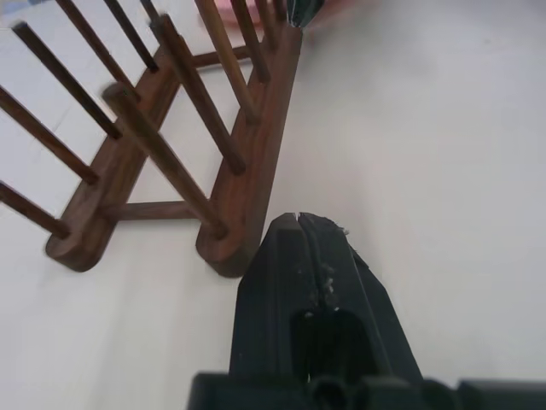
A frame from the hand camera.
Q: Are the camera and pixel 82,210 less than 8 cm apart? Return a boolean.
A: False
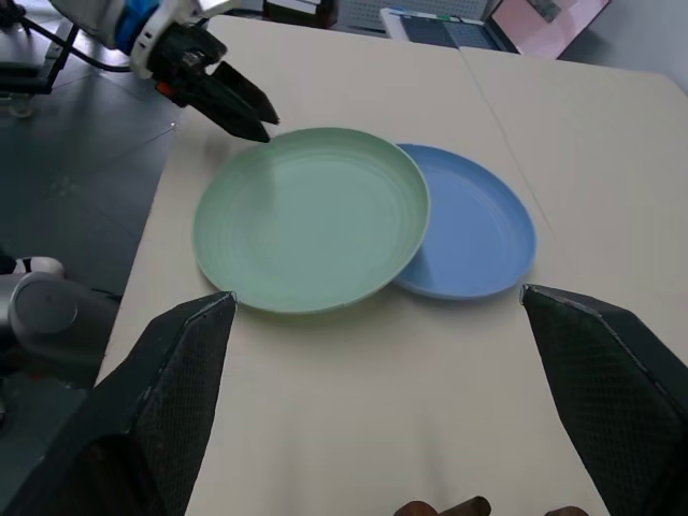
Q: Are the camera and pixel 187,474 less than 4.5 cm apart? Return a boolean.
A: False
